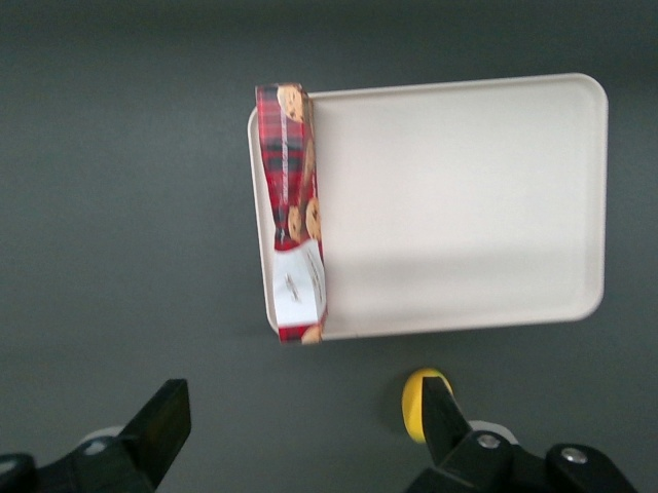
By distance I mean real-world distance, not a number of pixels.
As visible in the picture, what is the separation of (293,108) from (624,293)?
419 mm

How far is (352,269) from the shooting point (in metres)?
0.446

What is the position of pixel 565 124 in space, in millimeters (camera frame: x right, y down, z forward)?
(250, -136, 423)

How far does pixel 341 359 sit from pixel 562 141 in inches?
13.48

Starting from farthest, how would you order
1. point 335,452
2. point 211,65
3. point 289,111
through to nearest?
1. point 335,452
2. point 211,65
3. point 289,111

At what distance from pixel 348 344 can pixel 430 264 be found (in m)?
0.131

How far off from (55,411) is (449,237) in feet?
1.667

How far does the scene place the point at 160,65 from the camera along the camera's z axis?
16.41 inches

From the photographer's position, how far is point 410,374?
0.466 m

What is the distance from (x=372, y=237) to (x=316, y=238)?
7.8 centimetres

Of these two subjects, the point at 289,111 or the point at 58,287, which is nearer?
the point at 289,111

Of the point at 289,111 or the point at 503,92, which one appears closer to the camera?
the point at 289,111

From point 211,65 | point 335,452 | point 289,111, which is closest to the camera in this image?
point 289,111

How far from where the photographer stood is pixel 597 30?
0.409 meters

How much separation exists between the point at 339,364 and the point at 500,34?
39.7 cm

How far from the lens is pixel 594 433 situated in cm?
47.6

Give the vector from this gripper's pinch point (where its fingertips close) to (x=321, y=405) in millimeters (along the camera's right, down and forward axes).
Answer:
(0, 130, 309)

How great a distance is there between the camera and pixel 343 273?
44.7cm

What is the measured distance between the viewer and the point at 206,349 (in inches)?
18.19

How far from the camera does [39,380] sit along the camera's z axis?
0.470 metres

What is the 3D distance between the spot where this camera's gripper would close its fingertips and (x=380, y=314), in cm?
29.9

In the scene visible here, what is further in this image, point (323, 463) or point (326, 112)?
point (323, 463)

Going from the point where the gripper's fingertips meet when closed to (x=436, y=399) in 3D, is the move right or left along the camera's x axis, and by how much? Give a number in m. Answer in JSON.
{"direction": "right", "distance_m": 0.045}

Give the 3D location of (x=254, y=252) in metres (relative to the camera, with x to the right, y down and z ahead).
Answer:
(-0.086, 0.000, 0.445)

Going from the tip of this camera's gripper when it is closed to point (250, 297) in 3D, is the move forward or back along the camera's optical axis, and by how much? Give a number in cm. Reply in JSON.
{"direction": "forward", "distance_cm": 28.9}

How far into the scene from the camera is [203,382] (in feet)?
1.536

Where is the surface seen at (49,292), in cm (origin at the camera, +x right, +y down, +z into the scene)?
(-32.3, 4.6, 45.3)
